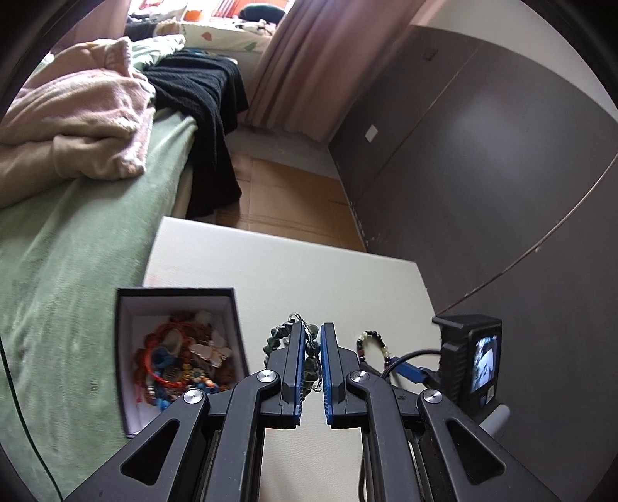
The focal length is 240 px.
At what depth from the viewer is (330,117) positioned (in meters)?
1.334

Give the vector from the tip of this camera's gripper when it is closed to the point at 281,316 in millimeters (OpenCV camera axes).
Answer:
(-32, 18, 131)

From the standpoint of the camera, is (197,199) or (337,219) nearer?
(197,199)

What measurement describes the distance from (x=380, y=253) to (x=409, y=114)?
2.271 feet

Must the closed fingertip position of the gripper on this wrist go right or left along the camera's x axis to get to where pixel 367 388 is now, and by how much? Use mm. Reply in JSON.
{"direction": "right", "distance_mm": 19}

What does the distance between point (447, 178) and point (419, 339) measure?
667mm

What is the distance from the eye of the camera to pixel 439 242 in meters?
0.743

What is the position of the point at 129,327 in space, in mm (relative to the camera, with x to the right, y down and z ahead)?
(-159, 52, 158)

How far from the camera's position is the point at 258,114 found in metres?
1.214

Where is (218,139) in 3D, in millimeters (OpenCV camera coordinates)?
(-273, -379, 590)

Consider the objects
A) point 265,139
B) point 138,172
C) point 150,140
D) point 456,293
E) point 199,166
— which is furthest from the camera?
point 265,139

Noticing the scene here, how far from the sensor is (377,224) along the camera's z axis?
41.57 inches

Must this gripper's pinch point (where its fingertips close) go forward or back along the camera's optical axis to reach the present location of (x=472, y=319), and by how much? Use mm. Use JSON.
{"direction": "forward", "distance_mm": 23}

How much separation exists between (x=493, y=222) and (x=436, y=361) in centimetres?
50.9

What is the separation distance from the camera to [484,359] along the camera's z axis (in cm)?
13.3

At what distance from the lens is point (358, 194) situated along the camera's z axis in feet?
4.004

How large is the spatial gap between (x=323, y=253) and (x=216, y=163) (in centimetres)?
51.5

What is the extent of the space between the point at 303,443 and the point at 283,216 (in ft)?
3.013

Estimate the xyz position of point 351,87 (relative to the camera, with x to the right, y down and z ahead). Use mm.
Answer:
(250, -1113, 1136)

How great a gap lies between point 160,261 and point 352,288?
0.250 metres

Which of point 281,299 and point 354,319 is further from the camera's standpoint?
point 354,319

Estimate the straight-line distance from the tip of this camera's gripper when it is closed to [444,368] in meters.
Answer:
0.110

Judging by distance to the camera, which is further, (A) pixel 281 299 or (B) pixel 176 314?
(A) pixel 281 299

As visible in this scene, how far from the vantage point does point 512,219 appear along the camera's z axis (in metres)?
0.492

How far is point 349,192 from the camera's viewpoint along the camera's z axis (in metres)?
1.297

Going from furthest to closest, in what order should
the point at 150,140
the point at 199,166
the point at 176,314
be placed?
the point at 199,166
the point at 150,140
the point at 176,314

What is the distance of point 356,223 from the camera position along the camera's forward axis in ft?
3.947
